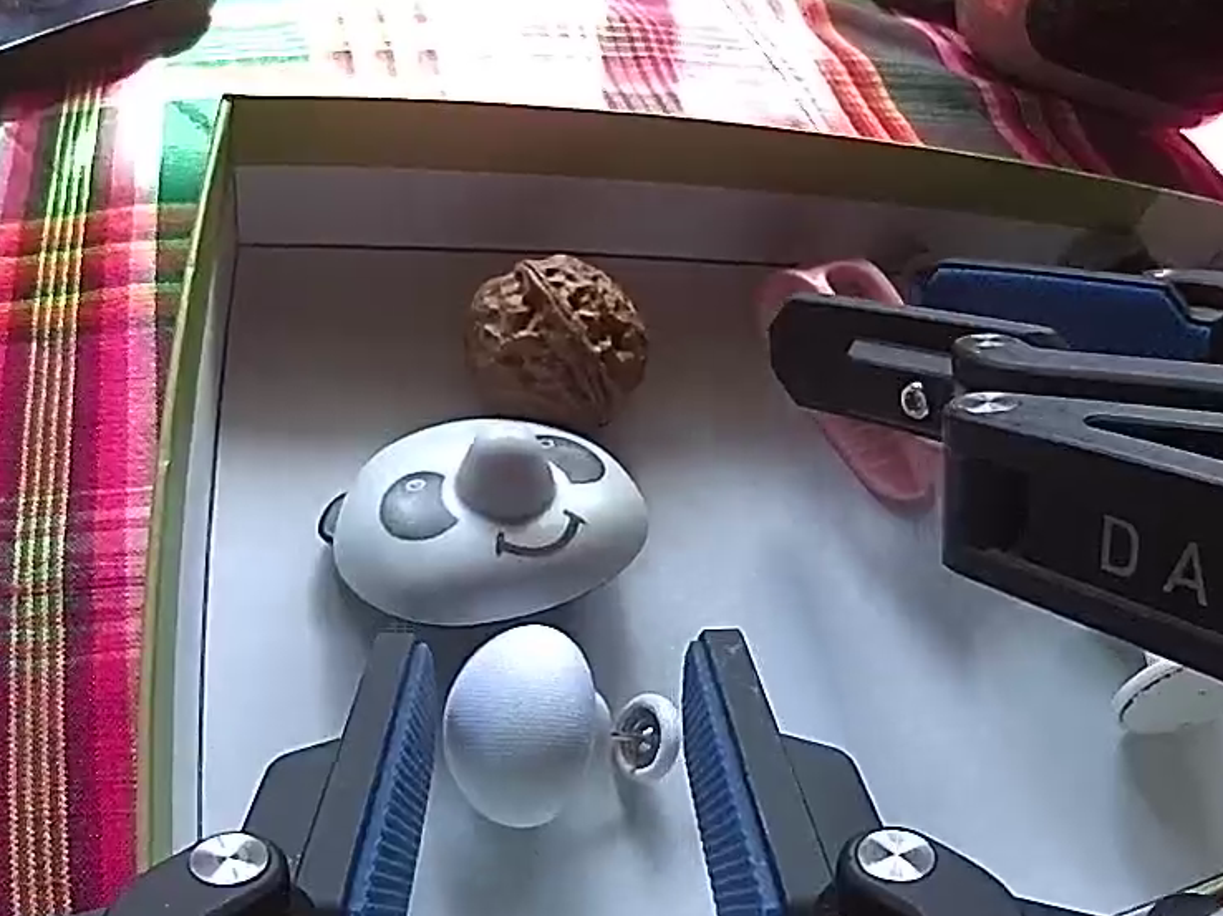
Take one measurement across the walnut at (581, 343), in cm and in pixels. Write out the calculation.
Actual size ≈ 3.0 cm
Endpoints: (465, 314), (647, 360)
Size in pixels = √((647 − 465)² + (360 − 314)²) = 188 px
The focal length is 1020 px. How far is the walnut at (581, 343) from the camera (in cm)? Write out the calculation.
Depth = focal length × actual size ÷ size in pixels = 1020 × 3.0 ÷ 188 = 16.3 cm
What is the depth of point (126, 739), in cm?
12.9
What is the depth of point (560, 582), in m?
0.132
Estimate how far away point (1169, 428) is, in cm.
9.0
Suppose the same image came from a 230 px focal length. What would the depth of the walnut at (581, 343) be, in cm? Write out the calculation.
Depth = focal length × actual size ÷ size in pixels = 230 × 3.0 ÷ 188 = 3.7 cm
